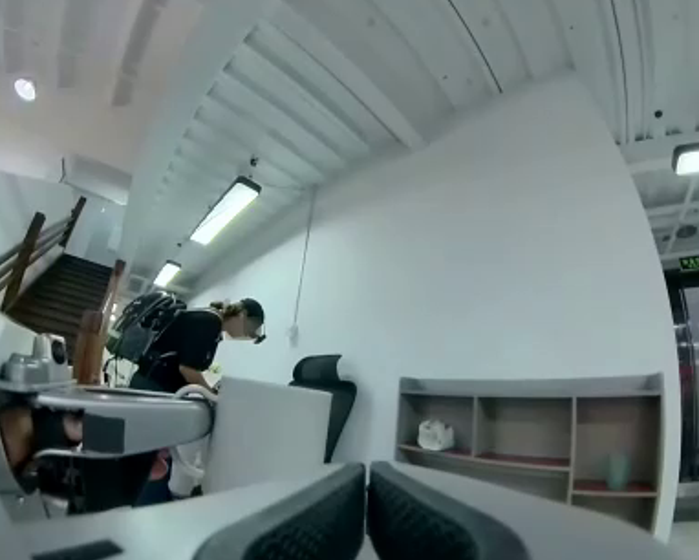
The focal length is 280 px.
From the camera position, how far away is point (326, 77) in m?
1.54

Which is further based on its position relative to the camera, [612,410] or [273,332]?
[273,332]

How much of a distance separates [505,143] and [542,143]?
7.29 inches

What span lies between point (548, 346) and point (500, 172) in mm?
831

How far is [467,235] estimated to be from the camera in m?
1.20

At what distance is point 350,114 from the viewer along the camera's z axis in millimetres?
1765

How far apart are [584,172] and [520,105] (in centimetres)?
59.0

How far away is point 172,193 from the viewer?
2.56 m

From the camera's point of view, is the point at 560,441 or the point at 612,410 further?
the point at 560,441

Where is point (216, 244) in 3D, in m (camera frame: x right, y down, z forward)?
(-1.741, -0.503, 3.506)

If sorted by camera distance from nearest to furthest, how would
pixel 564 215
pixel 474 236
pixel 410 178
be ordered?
pixel 564 215 → pixel 474 236 → pixel 410 178

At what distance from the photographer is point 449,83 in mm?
1432

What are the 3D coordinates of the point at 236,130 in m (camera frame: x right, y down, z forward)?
(-0.823, -1.117, 1.908)

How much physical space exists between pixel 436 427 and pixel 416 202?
3.780 ft

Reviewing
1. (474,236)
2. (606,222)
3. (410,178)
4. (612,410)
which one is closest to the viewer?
(612,410)

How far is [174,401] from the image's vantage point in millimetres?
136

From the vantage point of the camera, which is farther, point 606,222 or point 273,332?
point 273,332

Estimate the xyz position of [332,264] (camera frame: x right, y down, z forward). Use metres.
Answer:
(-0.115, -0.105, 1.851)

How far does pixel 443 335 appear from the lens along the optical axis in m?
1.11

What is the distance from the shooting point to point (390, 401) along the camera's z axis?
1.16 meters

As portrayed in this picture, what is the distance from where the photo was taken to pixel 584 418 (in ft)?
2.07

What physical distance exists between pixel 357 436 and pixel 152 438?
4.240ft

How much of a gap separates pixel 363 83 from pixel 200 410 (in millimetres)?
1624
